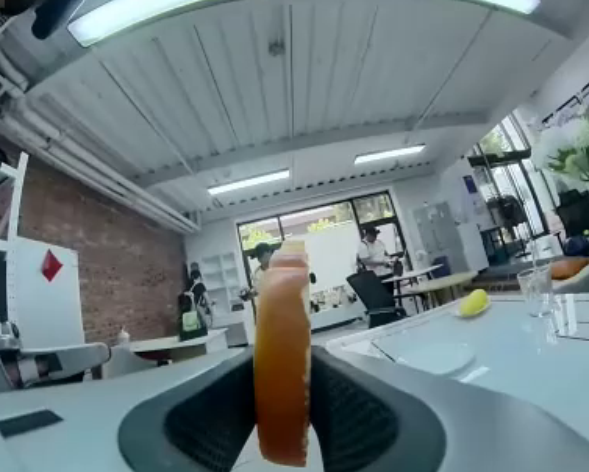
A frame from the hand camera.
**Question:** I'm trying to tell which is farther from the camera, the spot at pixel (475, 100) or the yellow fruit located at (474, 303).
a. the yellow fruit located at (474, 303)
b. the spot at pixel (475, 100)
**Answer:** b

**Question:** Can you tell me whether the spot at pixel (199, 335) or the plate located at (422, 358) is closer to the camera?
a. the spot at pixel (199, 335)
b. the plate located at (422, 358)
**Answer:** b

**Question:** Give the 3D distance separating the plate located at (422, 358) and the yellow fruit located at (474, 303).
a. 0.30 m
b. 0.14 m
c. 0.64 m
d. 0.07 m
**Answer:** a

**Question:** Is the distance from the camera to the spot at pixel (188, 103) greater than the distance to the spot at pixel (302, 227)?
a. Yes
b. No
**Answer:** b

**Question:** How far into the scene is the spot at pixel (274, 424), counting from the camera?
a. 0.06 m
b. 0.09 m
c. 0.13 m
d. 0.18 m
**Answer:** b

**Question:** i need the depth for the spot at pixel (285, 163)
a. 3.72 m
b. 1.76 m
**Answer:** a

